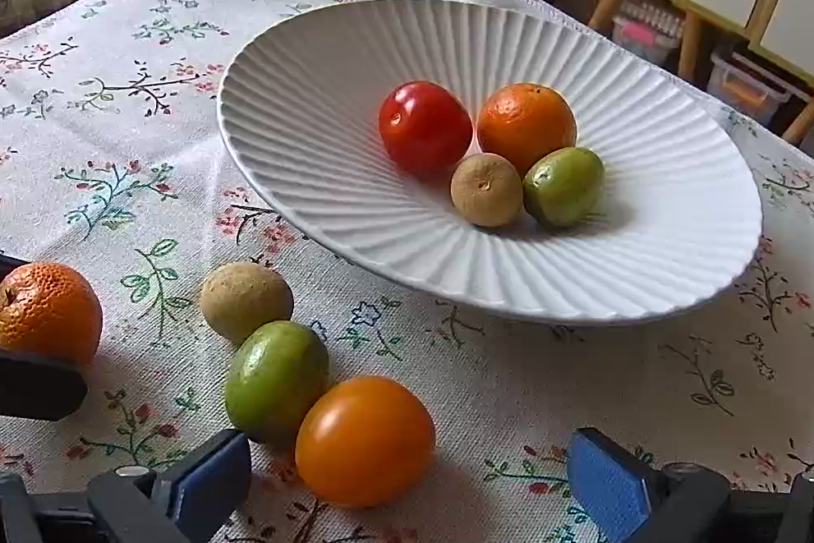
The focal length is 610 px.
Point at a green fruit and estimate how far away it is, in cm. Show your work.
Pixel: (563, 186)
Edge pixels: (551, 153), (578, 225)
Size in the image = √((578 - 551)² + (225 - 153)²) = 77 px
Actual size ≈ 2.9 cm
Depth = focal length × actual size / size in the image = 610 × 2.9 / 77 = 23.0 cm
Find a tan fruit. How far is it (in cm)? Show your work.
Pixel: (247, 301)
Edge pixels: (205, 319), (282, 278)
Size in the image = √((282 - 205)² + (319 - 278)²) = 87 px
Actual size ≈ 2.5 cm
Depth = focal length × actual size / size in the image = 610 × 2.5 / 87 = 17.5 cm
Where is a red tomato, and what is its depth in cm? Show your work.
Pixel: (424, 128)
Edge pixels: (395, 165), (450, 92)
Size in the image = √((450 - 395)² + (165 - 92)²) = 91 px
Actual size ≈ 3.5 cm
Depth = focal length × actual size / size in the image = 610 × 3.5 / 91 = 23.5 cm
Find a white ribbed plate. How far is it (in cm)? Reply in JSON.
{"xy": [660, 264], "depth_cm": 18.8}
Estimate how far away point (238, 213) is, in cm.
21.2
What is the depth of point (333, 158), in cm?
21.4
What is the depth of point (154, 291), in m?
0.187
